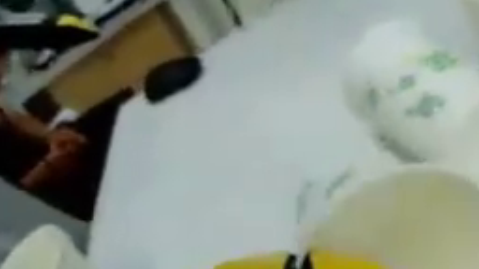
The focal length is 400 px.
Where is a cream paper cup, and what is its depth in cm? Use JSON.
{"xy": [429, 103], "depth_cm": 17.7}
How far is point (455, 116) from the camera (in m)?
0.167
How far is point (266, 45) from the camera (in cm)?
50.3
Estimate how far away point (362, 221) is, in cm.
10.9
